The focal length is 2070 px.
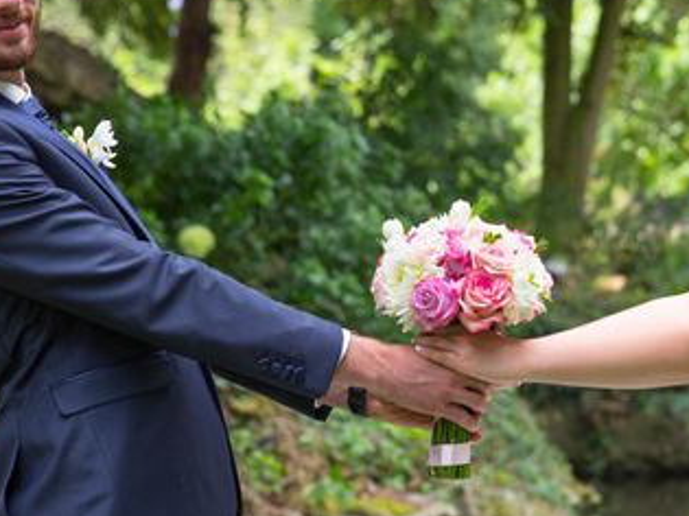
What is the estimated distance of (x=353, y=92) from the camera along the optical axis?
16.2 metres

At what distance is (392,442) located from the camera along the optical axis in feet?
36.5

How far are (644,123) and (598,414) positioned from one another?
2216cm

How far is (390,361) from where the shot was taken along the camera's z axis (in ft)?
12.0

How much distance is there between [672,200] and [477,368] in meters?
14.7

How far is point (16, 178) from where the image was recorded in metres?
3.43

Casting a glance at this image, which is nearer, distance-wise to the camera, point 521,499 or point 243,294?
point 243,294

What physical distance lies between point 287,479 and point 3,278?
6.90 metres

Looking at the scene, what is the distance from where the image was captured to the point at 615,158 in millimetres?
32267

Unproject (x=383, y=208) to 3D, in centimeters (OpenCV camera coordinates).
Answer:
(26, -32, 1347)

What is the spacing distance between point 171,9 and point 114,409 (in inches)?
614

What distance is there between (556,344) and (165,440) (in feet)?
2.33

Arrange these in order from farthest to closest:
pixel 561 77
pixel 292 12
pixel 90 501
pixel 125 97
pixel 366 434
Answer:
pixel 292 12
pixel 561 77
pixel 125 97
pixel 366 434
pixel 90 501

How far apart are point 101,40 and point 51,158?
15083mm

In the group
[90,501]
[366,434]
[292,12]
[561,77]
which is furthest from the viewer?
[292,12]

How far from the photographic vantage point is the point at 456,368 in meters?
3.73

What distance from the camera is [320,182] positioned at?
12802 millimetres

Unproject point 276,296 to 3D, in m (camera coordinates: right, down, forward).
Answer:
(-0.40, 0.23, 12.25)

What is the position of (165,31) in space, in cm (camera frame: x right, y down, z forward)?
(-157, -199, 1830)

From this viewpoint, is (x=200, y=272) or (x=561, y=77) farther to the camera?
(x=561, y=77)

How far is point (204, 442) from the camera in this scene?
3.50m

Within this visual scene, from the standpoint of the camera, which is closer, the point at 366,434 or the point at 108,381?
the point at 108,381

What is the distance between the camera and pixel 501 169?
1634 cm
